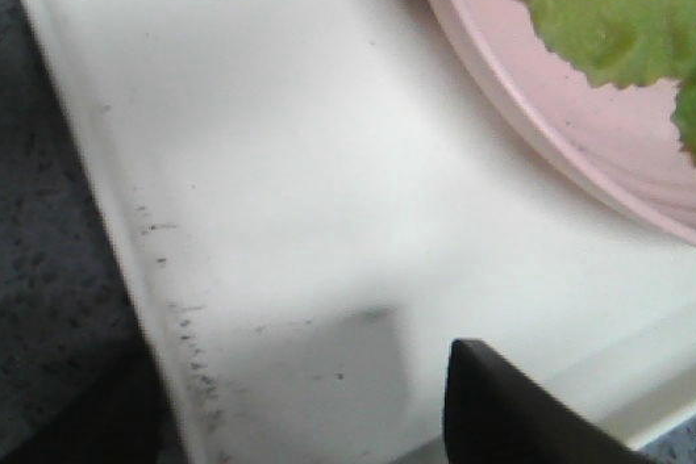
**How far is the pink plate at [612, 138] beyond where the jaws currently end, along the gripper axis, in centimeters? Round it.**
5 cm

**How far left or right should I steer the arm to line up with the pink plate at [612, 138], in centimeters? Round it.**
7 cm right

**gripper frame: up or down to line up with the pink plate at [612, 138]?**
up

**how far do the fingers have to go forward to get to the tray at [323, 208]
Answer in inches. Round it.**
1 in

